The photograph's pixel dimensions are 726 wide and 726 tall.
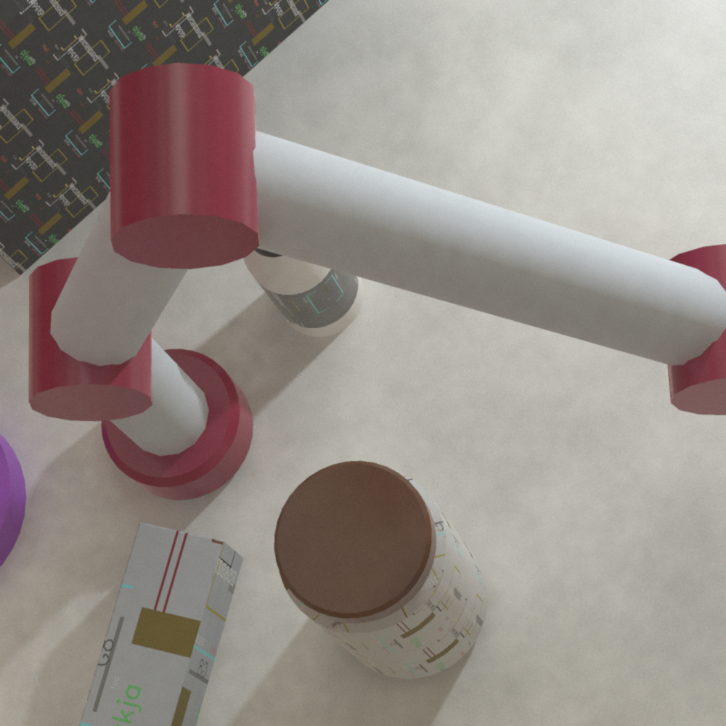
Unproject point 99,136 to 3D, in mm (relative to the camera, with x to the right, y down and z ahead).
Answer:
(-139, -120, 1209)

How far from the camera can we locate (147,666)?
44.60 inches

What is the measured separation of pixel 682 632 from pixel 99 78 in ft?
1.327

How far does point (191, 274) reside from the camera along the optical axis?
1236 millimetres

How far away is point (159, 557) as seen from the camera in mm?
1149

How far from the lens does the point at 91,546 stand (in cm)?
120.1

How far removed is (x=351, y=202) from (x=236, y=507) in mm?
335

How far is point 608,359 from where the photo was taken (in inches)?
46.14

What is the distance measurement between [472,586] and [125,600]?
0.583ft

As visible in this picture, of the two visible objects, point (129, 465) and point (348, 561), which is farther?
point (129, 465)

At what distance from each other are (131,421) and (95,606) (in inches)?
5.05

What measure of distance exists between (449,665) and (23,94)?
0.352 metres

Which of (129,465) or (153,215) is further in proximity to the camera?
(129,465)

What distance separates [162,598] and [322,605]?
15.2 cm

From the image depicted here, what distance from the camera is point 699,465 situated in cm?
114.5

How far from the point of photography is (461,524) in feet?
3.812

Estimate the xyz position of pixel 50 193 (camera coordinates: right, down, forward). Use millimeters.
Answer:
(-166, -90, 1217)

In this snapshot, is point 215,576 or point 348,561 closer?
point 348,561

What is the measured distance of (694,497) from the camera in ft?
3.743

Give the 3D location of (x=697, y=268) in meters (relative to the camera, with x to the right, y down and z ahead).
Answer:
(0.146, -0.041, 1.003)

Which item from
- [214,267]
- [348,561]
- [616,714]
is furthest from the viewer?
[214,267]

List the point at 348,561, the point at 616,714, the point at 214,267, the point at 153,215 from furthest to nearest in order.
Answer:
the point at 214,267 > the point at 616,714 > the point at 348,561 > the point at 153,215

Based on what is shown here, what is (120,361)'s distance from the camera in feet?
3.375
